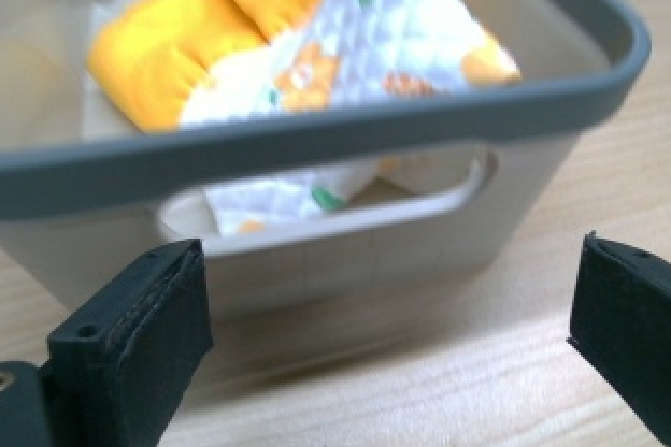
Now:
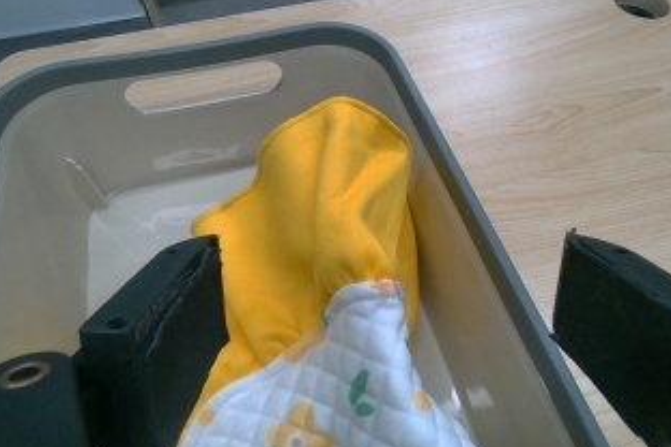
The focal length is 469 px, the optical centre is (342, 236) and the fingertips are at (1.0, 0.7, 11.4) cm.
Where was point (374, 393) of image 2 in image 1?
out of view
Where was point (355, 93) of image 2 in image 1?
out of view
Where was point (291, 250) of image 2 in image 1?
out of view
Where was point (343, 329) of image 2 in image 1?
out of view
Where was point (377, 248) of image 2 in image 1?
out of view
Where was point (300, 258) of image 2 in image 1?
out of view
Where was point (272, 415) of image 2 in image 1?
[278, 68]
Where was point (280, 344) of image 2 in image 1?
[286, 23]
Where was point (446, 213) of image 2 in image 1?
out of view
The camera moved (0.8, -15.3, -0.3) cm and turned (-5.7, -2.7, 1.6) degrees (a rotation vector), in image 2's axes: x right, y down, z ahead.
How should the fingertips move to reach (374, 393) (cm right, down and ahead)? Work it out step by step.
Same point in image 1: out of view, so can't triangulate
Estimated depth ≈ 14.9 cm
Right of the camera = (x - centre x) × depth / focal length = (374 - 342) × 14.9 / 469 = 1.0 cm
Down from the camera = (y - centre y) × depth / focal length = (393 - 236) × 14.9 / 469 = 5.0 cm
Offset = (right, down, depth) - fingertips = (1.0, 5.0, 14.9) - (1.0, 0.7, 11.4) = (0.0, 4.3, 3.5) cm
If I closed now, would that point be between the fingertips? no
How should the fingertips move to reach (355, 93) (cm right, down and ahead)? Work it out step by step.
Same point in image 1: out of view, so can't triangulate
Estimated depth ≈ 26.1 cm
Right of the camera = (x - centre x) × depth / focal length = (355 - 342) × 26.1 / 469 = 0.7 cm
Down from the camera = (y - centre y) × depth / focal length = (93 - 236) × 26.1 / 469 = -8.0 cm
Offset = (right, down, depth) - fingertips = (0.7, -8.0, 26.1) - (1.0, 0.7, 11.4) = (-0.3, -8.7, 14.7) cm
If I closed now, would that point be between the fingertips? no
